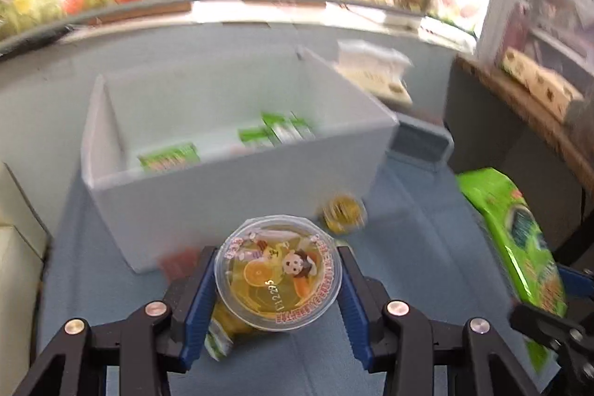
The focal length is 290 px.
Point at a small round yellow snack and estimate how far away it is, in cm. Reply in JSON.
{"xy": [343, 213], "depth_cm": 29.6}
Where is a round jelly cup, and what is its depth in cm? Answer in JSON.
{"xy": [277, 272], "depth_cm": 9.9}
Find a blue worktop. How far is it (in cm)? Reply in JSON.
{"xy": [320, 392], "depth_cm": 18.9}
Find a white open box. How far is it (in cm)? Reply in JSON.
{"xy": [235, 201], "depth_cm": 24.4}
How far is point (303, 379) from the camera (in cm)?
19.7
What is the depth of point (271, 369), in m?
0.202
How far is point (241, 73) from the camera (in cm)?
38.0
